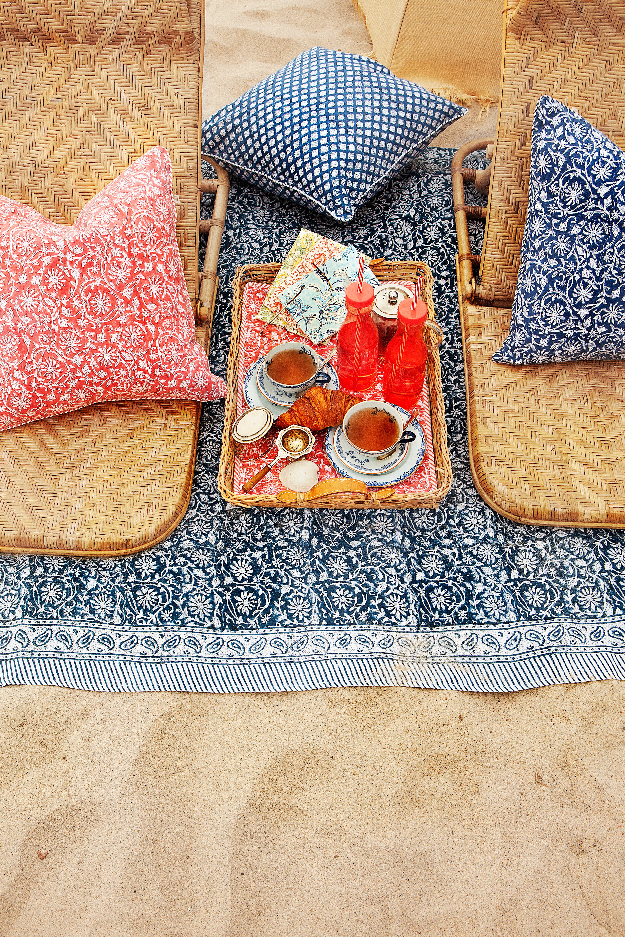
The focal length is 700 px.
Q1. For the blue floral napkin and the saucer located at (387, 473), which is farther from the camera?
A1. The blue floral napkin sits farther back.

Q2. For a 0.11 meters opening, is the red drink bottle located at (357, 341) narrow enough?
A2. yes

Q3. what's the real distance the wicker serving tray located at (434, 390) to the red drink bottle located at (357, 341)
Round it.
A3. 0.2 meters

Q4. From the blue floral napkin located at (324, 295), how far is the saucer located at (387, 473)? Round it.
A4. They're about 0.4 meters apart.

